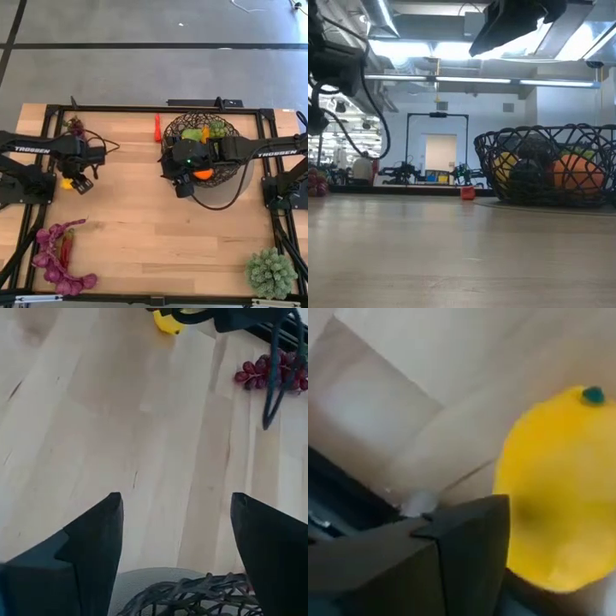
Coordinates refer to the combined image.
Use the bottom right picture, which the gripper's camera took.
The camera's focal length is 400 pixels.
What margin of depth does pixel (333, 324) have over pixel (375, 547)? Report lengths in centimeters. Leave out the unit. 8.2
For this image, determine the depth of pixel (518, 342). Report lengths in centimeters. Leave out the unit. 12.7
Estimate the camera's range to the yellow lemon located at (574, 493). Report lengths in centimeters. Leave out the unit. 10.6
